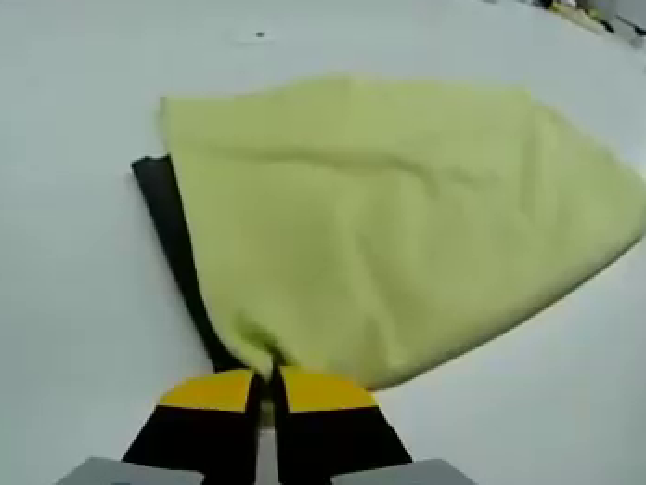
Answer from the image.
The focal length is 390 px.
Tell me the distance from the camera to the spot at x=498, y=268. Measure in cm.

19.4

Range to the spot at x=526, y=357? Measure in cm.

16.0

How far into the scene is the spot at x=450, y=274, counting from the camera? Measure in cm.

18.7

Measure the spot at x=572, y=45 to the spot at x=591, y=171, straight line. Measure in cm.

66.2

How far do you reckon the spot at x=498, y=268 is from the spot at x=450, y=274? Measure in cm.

3.1

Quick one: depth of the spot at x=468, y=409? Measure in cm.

14.2

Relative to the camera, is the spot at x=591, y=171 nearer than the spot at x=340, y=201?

no

